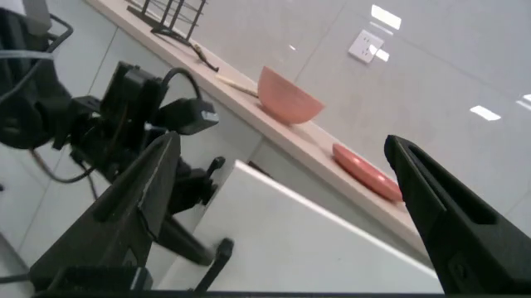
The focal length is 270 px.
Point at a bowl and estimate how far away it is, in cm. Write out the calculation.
Position in the image: (290, 104)
Endpoints: (258, 84), (310, 119)
Apparent span = sqrt((310 - 258)^2 + (119 - 84)^2) = 63 px
Physical span ≈ 12.4 cm
Depth = focal length * physical span / apparent span = 270 * 12.4 / 63 = 53.1 cm
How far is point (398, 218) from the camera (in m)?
0.404
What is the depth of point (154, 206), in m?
0.095
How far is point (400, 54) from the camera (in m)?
0.876
